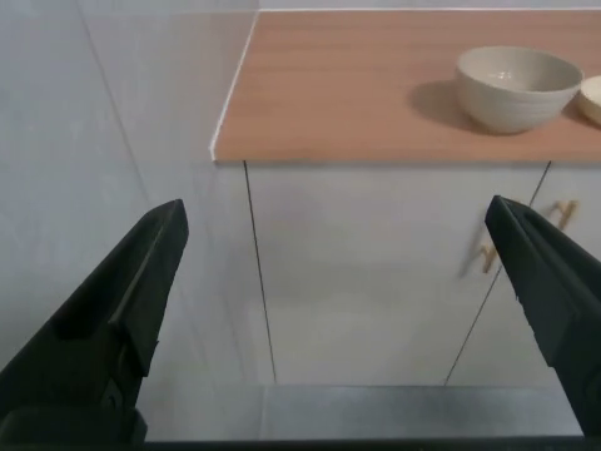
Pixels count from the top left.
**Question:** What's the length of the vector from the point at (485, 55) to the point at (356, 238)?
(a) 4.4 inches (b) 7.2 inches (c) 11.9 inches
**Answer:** c

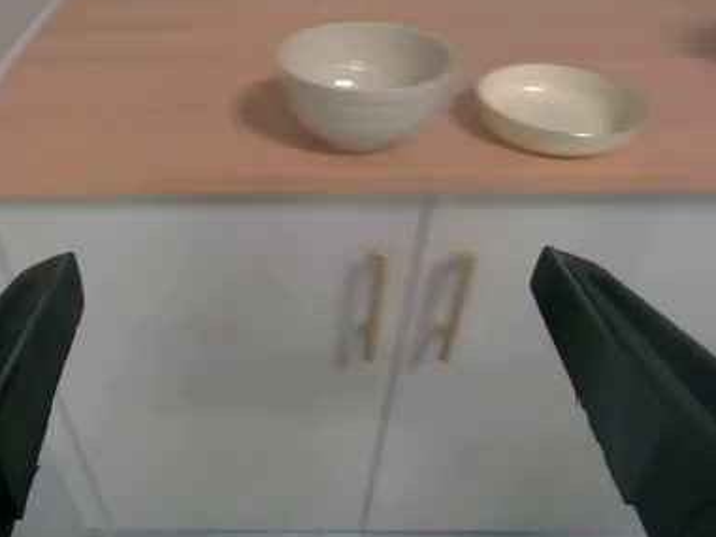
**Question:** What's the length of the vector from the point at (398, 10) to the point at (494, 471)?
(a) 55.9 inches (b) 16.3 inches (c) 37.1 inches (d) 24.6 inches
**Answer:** d

